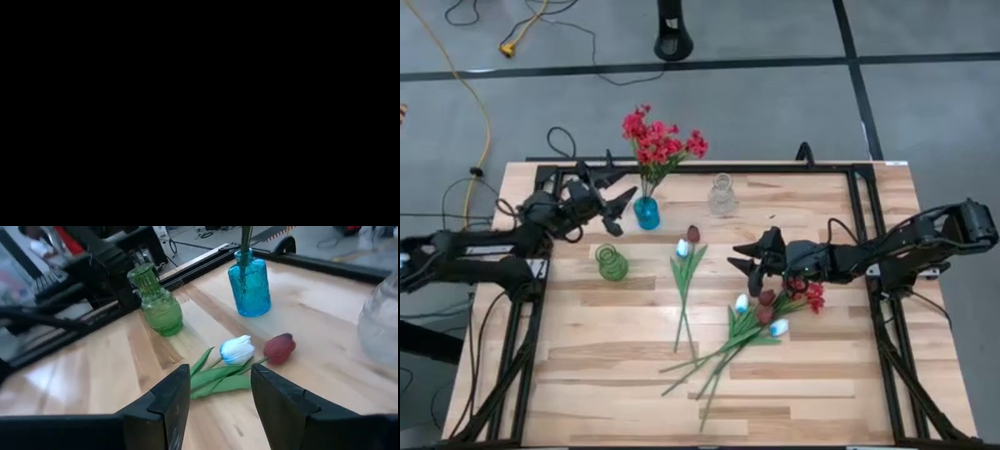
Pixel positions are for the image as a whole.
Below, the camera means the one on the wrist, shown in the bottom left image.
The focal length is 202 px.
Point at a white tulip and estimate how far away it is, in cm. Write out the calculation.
Location: (237, 348)
Endpoints: (220, 357), (253, 346)
Span in the image = √((253 − 220)² + (357 − 346)²) = 35 px
Real span ≈ 4.6 cm
Distance = focal length × real span ÷ span in the image = 202 × 4.6 ÷ 35 = 26.5 cm
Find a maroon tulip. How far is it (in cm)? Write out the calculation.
Location: (279, 347)
Endpoints: (266, 356), (295, 342)
Span in the image = √((295 − 266)² + (356 − 342)²) = 32 px
Real span ≈ 4.1 cm
Distance = focal length × real span ÷ span in the image = 202 × 4.1 ÷ 32 = 25.9 cm
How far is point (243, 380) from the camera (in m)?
0.25
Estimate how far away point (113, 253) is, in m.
0.48
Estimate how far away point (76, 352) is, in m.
0.49
